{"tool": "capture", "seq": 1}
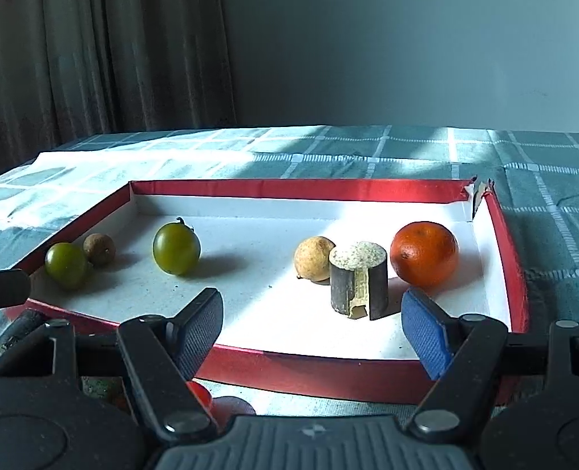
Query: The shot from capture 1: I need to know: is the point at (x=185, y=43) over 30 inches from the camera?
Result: yep
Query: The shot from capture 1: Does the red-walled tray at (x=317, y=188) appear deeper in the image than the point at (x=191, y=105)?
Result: nope
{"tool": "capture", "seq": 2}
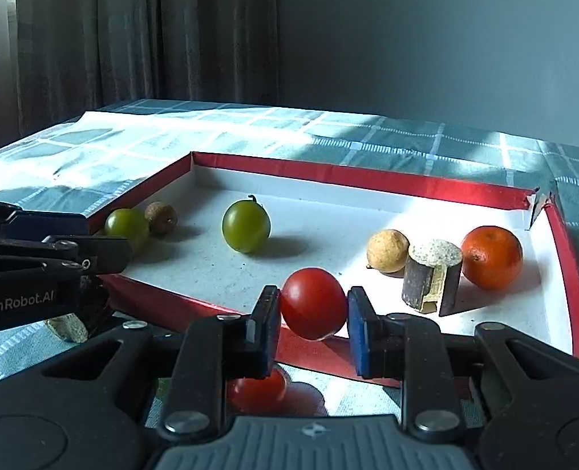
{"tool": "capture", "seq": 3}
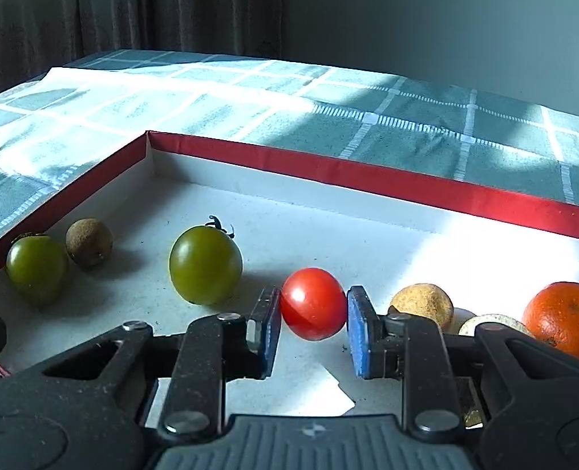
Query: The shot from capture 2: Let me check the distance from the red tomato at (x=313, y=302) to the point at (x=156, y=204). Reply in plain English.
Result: The red tomato at (x=313, y=302) and the point at (x=156, y=204) are 8.4 inches apart.
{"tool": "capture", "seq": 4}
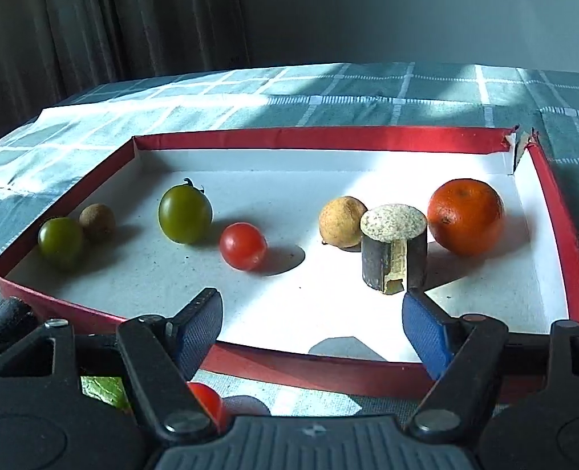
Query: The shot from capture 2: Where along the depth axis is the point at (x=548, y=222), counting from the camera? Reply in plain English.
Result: The point at (x=548, y=222) appears at a camera distance of 10.9 inches.
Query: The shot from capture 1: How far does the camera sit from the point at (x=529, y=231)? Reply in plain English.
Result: Along the camera's viewing axis, the point at (x=529, y=231) is 11.7 inches out.
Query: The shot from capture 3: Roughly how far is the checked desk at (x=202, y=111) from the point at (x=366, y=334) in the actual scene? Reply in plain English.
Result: The direct distance between the checked desk at (x=202, y=111) and the point at (x=366, y=334) works out to 13.2 inches.
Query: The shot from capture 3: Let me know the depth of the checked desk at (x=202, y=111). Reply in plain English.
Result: Looking through the camera, the checked desk at (x=202, y=111) is about 15.3 inches away.
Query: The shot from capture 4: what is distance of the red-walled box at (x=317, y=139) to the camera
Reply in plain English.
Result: The z-distance from the camera to the red-walled box at (x=317, y=139) is 12.0 inches.
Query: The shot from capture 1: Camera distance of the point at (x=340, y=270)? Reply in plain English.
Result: The scene depth at the point at (x=340, y=270) is 9.0 inches.
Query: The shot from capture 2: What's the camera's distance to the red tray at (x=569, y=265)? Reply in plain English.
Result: The red tray at (x=569, y=265) has a depth from the camera of 8.7 inches.
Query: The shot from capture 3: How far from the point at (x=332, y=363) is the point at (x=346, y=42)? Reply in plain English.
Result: The point at (x=346, y=42) and the point at (x=332, y=363) are 43.0 inches apart.
